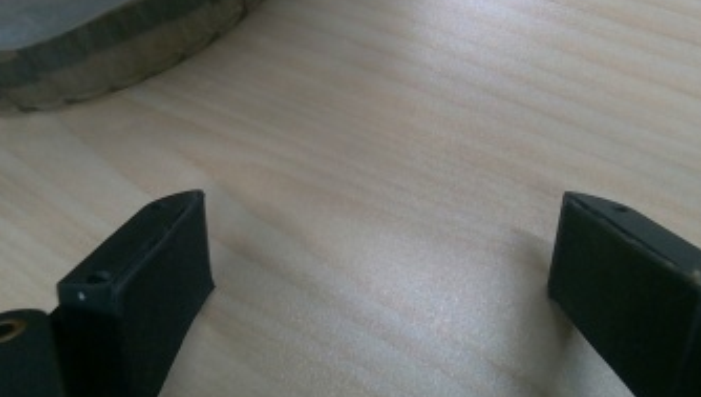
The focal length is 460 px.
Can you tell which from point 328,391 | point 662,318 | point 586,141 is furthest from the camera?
point 586,141

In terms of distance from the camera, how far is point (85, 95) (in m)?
0.12

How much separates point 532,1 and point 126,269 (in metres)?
0.14

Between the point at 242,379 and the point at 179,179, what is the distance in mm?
52

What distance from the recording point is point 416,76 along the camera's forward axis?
130 mm

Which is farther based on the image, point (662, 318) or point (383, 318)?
point (383, 318)

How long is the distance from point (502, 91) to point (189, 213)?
0.302 feet

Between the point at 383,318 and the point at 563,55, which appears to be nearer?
the point at 383,318

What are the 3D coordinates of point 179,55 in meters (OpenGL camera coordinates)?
(-0.048, 0.040, -0.125)

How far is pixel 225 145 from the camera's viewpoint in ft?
0.40

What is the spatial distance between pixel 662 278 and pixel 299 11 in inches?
4.62

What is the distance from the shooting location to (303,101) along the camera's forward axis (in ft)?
0.41

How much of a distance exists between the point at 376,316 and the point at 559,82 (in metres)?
0.08

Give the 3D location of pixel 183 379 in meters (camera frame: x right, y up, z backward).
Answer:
(-0.036, -0.039, -0.098)

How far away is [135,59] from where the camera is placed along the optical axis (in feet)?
0.38

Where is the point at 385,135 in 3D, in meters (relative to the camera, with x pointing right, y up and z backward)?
(0.009, 0.017, -0.122)

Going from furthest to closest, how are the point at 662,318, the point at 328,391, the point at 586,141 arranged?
1. the point at 586,141
2. the point at 328,391
3. the point at 662,318

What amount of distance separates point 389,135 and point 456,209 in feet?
0.09

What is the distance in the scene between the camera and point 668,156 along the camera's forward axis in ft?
0.40

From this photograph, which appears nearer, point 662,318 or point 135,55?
point 662,318

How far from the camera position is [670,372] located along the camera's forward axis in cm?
6.5

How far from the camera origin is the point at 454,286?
10.8 centimetres

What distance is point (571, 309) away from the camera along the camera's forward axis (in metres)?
0.09
